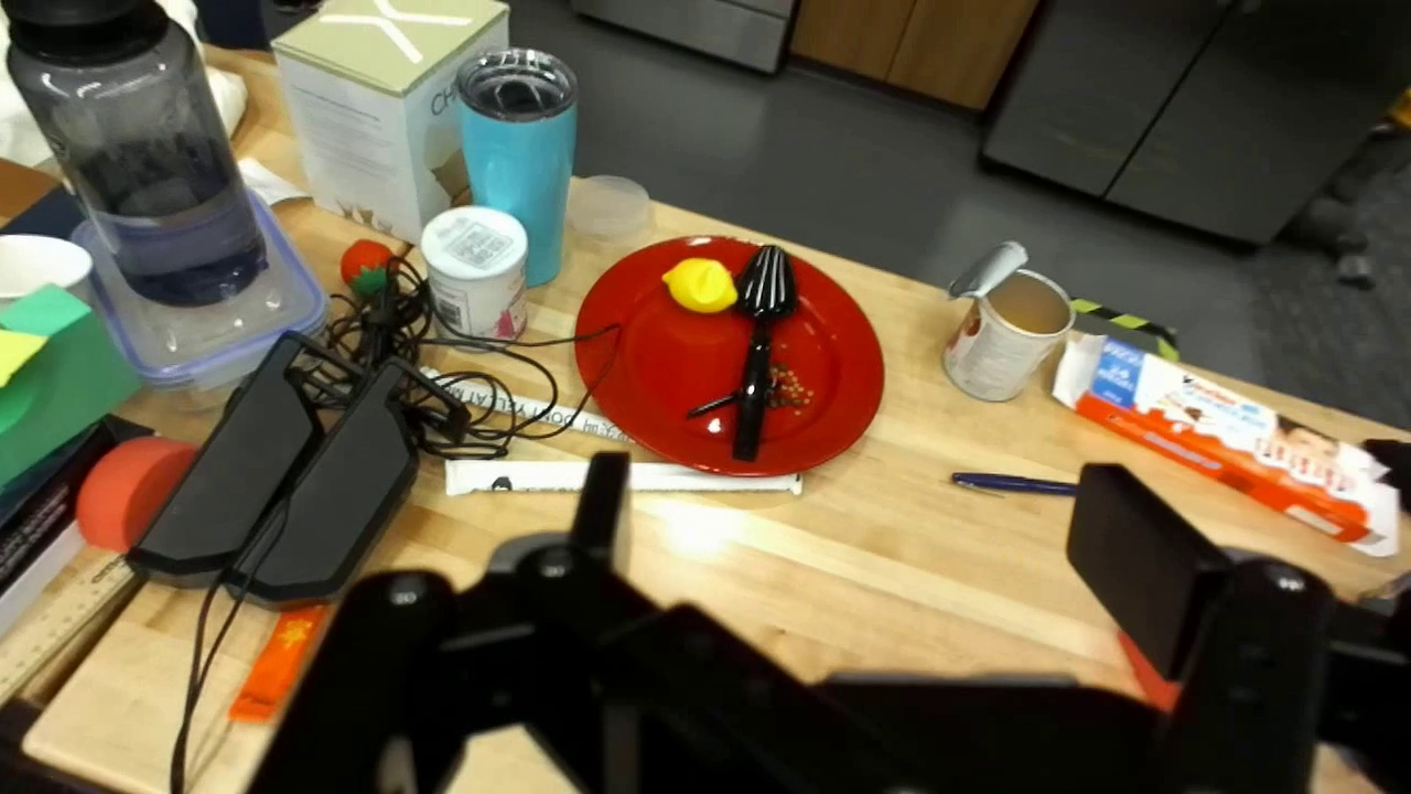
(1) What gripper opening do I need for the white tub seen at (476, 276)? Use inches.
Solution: About 3 in.
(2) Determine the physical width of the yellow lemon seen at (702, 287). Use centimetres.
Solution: My estimate is 6 cm.
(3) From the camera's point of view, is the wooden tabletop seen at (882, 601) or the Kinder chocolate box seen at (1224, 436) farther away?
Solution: The Kinder chocolate box, by depth.
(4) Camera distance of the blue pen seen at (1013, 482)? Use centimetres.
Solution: 66 cm.
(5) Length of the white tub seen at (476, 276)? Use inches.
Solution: Somewhere around 4 in.
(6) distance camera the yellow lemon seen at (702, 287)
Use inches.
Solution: The depth is 28 in.
